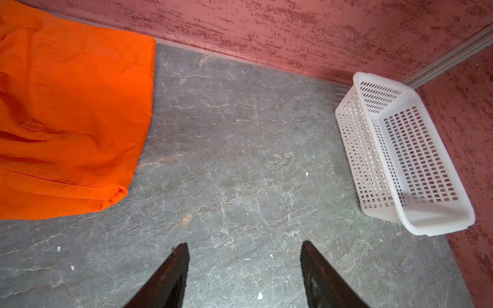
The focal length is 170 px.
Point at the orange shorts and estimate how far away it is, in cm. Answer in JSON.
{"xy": [67, 106], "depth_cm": 26.1}
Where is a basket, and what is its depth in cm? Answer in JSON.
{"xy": [360, 149], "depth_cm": 41.0}
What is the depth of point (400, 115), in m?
0.526
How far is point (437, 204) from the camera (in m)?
0.437
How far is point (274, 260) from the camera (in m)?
0.310
